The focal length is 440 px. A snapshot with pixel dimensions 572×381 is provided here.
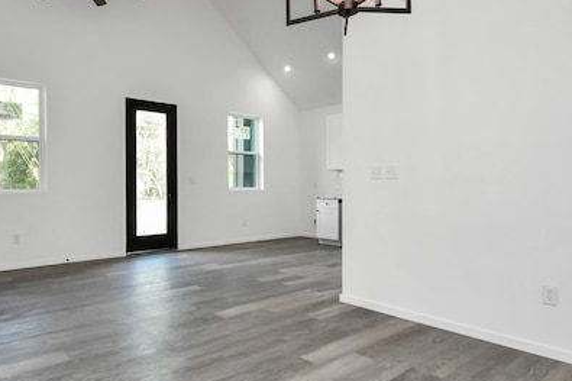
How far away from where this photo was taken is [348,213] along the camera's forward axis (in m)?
3.94

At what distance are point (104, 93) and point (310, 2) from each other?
305 cm

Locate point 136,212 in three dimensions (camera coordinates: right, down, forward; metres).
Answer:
(-2.21, 0.32, 6.37)

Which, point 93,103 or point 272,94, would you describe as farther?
point 272,94

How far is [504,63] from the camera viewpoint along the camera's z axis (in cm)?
304

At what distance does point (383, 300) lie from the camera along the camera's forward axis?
3727mm

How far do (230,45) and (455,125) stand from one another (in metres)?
5.20

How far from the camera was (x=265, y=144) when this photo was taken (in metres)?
8.20

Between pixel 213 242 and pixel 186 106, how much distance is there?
2270mm

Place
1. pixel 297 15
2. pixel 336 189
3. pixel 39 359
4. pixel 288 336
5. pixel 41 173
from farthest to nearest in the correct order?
pixel 336 189 > pixel 297 15 > pixel 41 173 > pixel 288 336 > pixel 39 359

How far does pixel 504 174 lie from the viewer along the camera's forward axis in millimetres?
3062

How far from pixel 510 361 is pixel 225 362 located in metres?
1.71

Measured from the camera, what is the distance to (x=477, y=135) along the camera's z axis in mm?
3179

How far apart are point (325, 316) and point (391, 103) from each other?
1.77 m

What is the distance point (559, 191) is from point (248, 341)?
2.16 m

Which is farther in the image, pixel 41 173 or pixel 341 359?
pixel 41 173

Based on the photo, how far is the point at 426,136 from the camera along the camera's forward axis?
11.2 feet

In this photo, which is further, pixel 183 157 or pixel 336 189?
pixel 336 189

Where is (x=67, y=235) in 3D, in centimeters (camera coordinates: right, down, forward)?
(-286, 58, 558)

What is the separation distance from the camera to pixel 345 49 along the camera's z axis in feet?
12.7

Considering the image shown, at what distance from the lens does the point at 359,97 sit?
3799 mm

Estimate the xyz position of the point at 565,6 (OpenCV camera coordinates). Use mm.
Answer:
(1668, -1110, 2795)

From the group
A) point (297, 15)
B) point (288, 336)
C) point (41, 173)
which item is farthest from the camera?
point (297, 15)
